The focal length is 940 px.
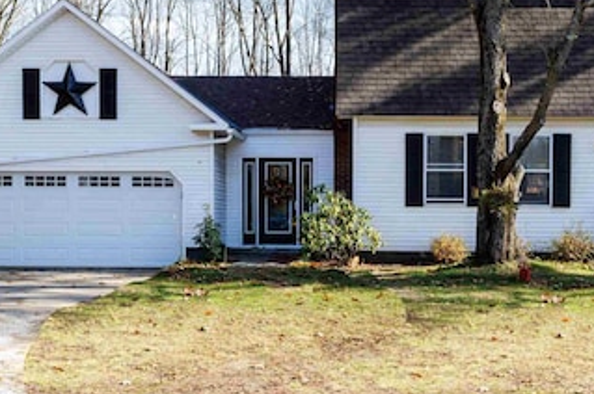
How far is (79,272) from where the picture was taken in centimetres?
1848

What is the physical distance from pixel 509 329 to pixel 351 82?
9574 millimetres

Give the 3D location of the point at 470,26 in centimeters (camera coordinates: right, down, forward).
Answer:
(372, -365, 2011)

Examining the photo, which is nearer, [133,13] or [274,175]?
[274,175]

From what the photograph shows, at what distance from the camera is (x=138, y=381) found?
822cm

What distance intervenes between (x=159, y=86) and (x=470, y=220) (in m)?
6.91

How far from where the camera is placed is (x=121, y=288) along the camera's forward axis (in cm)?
1499

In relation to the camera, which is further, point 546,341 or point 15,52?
point 15,52

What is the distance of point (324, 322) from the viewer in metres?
11.4

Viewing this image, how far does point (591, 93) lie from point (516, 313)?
846cm

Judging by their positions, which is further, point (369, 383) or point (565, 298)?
point (565, 298)

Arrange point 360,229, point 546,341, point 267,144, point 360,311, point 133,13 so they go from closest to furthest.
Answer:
point 546,341, point 360,311, point 360,229, point 267,144, point 133,13

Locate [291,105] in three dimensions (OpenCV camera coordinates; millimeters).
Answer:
(-125, -2233, 22973)

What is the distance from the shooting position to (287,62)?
3837cm

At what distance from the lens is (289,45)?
126 feet

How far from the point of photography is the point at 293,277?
15.6 meters

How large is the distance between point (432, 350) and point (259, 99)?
14.7 m

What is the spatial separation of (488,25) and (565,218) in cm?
493

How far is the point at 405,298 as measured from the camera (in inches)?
525

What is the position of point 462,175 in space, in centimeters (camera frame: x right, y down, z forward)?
(340, -44, 1912)

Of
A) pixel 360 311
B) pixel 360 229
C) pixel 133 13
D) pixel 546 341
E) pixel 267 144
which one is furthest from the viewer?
pixel 133 13

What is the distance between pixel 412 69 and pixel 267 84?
19.7 feet

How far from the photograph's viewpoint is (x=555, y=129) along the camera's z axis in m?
18.9
